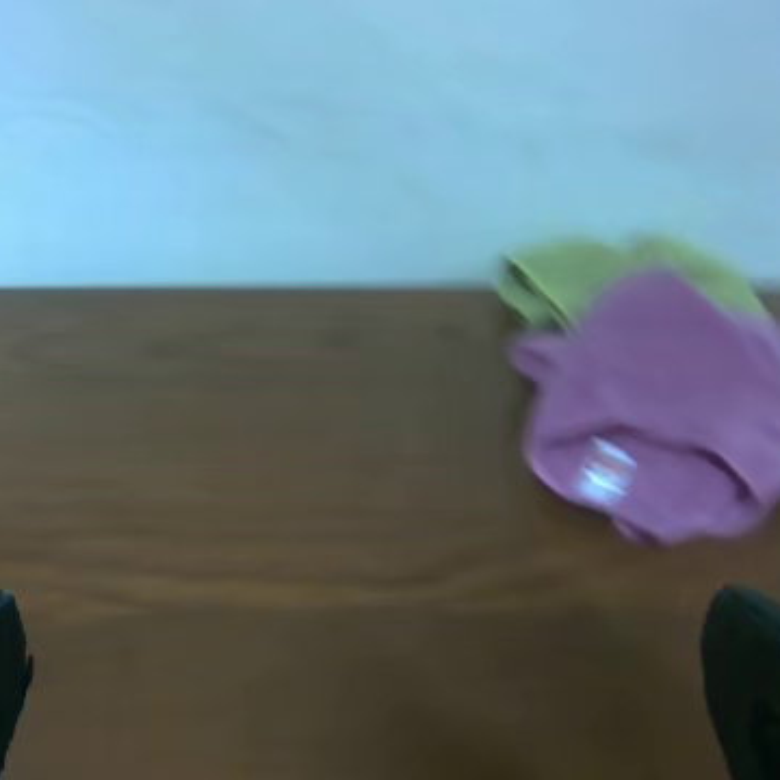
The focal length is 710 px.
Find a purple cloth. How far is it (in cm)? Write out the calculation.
Position in the image: (703, 410)
Edge pixels: (616, 286), (770, 508)
Size in the image = √((770 − 616)² + (508 − 286)²) = 270 px
Physical size ≈ 15.5 cm
Depth = focal length × physical size ÷ size in the image = 710 × 15.5 ÷ 270 = 40.8 cm
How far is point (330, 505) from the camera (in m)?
0.40
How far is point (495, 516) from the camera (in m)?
0.39
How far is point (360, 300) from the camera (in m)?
0.60
